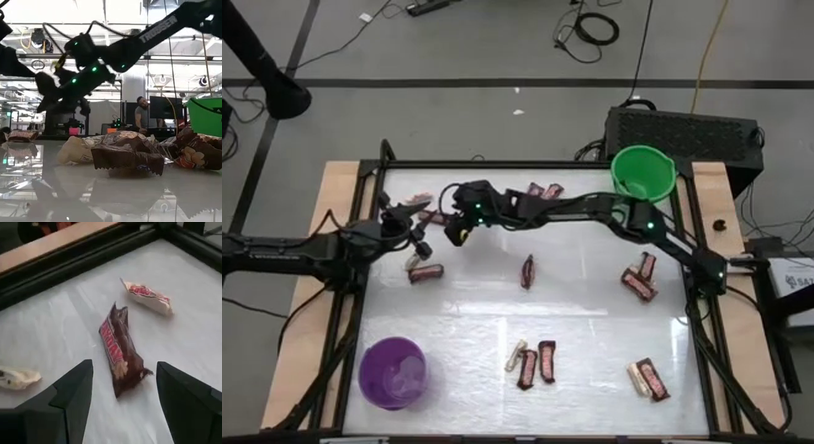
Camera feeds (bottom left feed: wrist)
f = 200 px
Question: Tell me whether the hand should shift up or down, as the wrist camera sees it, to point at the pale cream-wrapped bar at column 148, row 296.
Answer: up

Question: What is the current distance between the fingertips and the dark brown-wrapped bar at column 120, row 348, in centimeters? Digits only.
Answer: 6.2

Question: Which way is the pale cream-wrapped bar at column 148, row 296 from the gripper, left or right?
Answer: right

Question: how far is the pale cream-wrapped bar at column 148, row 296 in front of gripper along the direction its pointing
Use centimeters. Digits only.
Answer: 12.0

